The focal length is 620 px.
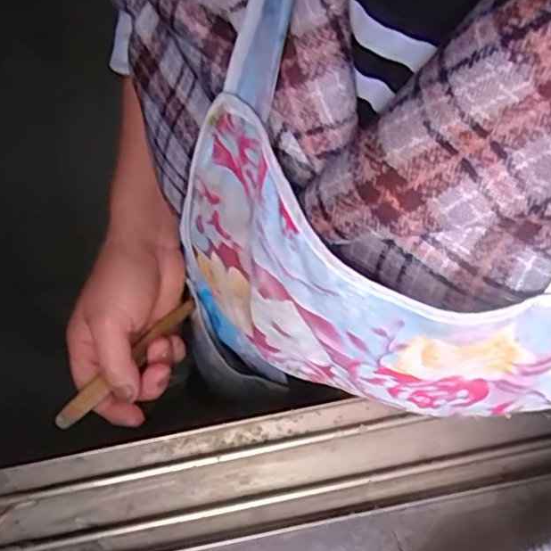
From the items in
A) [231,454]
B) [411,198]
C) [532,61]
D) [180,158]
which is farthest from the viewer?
[231,454]

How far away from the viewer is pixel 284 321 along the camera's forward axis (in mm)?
290

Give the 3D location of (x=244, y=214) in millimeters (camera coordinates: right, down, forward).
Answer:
(-14, -28, 280)

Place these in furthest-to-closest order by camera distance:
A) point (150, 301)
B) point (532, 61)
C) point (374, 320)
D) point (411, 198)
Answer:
point (150, 301) → point (374, 320) → point (411, 198) → point (532, 61)

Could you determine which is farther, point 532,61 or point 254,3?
point 254,3

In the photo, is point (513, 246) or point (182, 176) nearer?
point (513, 246)

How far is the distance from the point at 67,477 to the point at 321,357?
187 millimetres

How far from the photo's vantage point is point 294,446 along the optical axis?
0.38m

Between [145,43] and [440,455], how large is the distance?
0.937 feet

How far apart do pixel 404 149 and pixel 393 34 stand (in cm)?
4.5

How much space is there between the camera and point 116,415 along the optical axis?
0.43 m

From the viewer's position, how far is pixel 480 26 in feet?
0.55

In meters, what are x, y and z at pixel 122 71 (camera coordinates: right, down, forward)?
(-0.116, -0.154, 0.466)

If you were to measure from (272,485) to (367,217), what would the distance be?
219 mm

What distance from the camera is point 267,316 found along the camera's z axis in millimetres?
294

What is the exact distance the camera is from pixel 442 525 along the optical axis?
14.76 inches

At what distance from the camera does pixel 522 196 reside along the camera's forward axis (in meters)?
0.19

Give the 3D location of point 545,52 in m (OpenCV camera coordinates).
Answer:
(0.068, -0.057, 0.159)

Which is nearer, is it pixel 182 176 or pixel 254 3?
pixel 254 3

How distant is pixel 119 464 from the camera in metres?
0.38

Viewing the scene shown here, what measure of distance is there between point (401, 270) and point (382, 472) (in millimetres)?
170

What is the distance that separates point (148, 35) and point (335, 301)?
0.574 feet

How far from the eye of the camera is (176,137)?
0.999 feet
